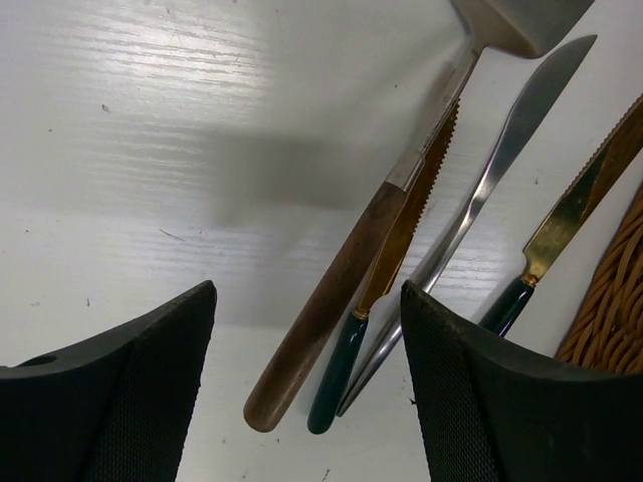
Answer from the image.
With a gradient filter shading the lower part of the frame, which of the wooden handle @ (282,379) or the gold serrated knife @ (621,146) receives heavier shading?
=> the wooden handle
If I poke the right side of the wooden handle @ (282,379), as seen in the image, does it move closer to the silver knife @ (550,79)?
=> no
Seen by the camera, which item is not farther left, the wooden handle @ (282,379) or the gold serrated knife @ (621,146)?
=> the gold serrated knife
